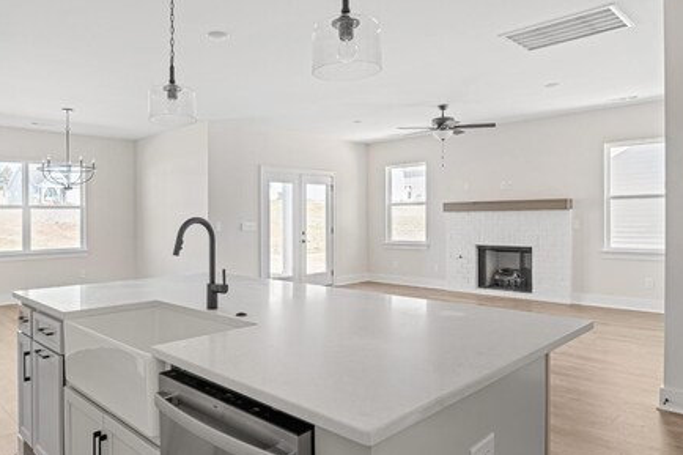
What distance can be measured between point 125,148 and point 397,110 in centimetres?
465

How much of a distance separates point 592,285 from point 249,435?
7.07 meters

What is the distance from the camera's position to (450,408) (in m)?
1.17

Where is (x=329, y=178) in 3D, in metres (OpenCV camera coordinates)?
(-0.23, -0.84, 8.98)

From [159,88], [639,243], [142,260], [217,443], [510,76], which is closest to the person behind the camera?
[217,443]

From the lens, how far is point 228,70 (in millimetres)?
4797

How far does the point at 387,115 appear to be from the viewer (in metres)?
7.21

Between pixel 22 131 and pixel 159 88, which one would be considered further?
pixel 22 131

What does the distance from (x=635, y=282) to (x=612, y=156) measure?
166 cm

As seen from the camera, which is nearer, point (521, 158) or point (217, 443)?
point (217, 443)

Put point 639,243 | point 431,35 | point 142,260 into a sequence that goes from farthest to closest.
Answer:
point 142,260, point 639,243, point 431,35

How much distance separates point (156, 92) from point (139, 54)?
6.10 ft

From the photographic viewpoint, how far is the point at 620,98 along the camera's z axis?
6525 mm

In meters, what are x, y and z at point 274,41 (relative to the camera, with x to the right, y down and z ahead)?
(-0.54, -1.47, 4.09)

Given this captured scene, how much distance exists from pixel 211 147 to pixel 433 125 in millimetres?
3044

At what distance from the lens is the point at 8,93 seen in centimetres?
532

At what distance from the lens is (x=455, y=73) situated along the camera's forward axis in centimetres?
517

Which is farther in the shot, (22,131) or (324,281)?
(324,281)

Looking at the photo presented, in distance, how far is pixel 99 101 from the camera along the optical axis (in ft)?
19.0

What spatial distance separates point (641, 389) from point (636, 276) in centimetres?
354

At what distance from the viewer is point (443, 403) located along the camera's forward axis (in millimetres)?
1060

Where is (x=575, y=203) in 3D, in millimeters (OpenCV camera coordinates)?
(3204, -315, 7385)

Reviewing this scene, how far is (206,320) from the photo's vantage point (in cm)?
203
